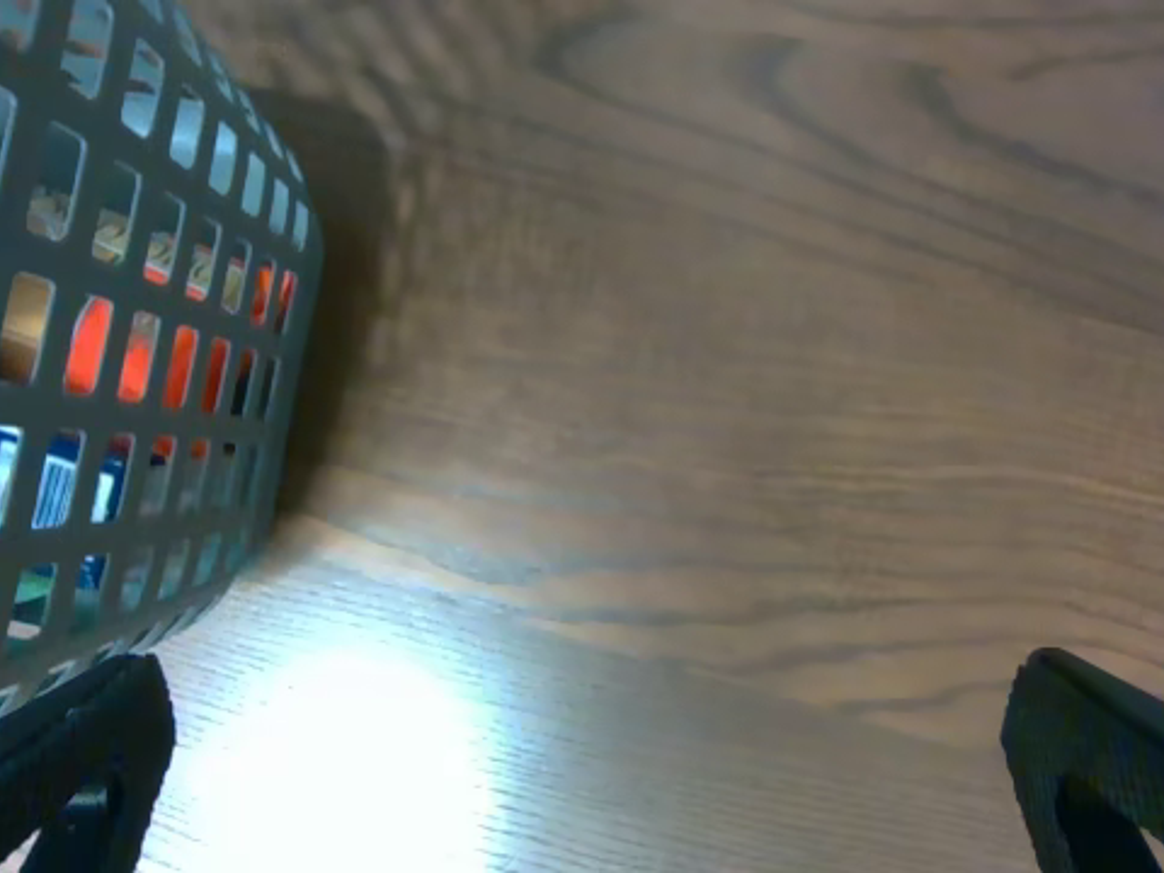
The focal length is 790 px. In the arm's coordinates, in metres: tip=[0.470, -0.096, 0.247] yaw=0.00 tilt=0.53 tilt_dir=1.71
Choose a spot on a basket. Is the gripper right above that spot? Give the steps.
Basket: at (73, 246)
Going straight down, the gripper lands at: (642, 565)
Error right in the image ≈ -0.136 m
Error up in the image ≈ 0.089 m
Image right, in the arm's axes = (cos(yaw), sin(yaw)) = (cos(0.00), sin(0.00)) = (1.000, 0.000)
Image up, in the arm's axes = (-sin(yaw), cos(yaw)) = (0.000, 1.000)
Move = error right × image right + error up × image up = -0.136 × (1.000, 0.000) + 0.089 × (0.000, 1.000) = (-0.136, 0.089) m
Goal = tip + move = (0.470, -0.096) + (-0.136, 0.089) = (0.334, -0.007) m
Length of the move = √((-0.136)² + 0.089²) = 0.163 m
Lined up (within 0.02 m)? 0.163 ≥ 0.02, so no
